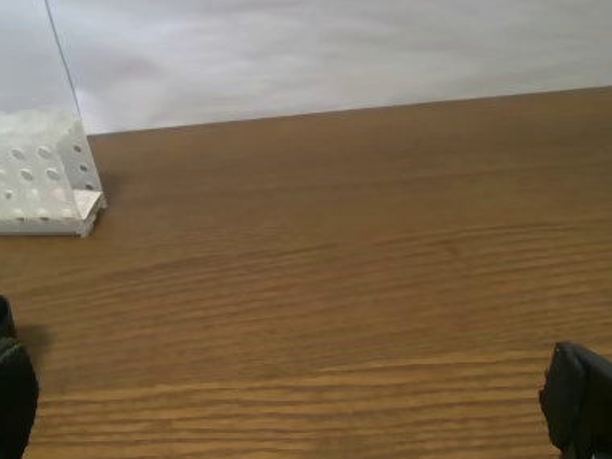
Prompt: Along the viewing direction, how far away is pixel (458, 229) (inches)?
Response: 16.7 inches

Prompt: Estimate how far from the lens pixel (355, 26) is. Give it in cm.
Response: 58.1 centimetres

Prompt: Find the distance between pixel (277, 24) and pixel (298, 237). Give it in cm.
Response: 27.6 centimetres

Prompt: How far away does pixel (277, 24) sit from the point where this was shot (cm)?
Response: 57.2 centimetres

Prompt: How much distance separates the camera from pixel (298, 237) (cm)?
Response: 42.4 centimetres

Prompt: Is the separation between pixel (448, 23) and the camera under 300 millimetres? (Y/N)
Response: N

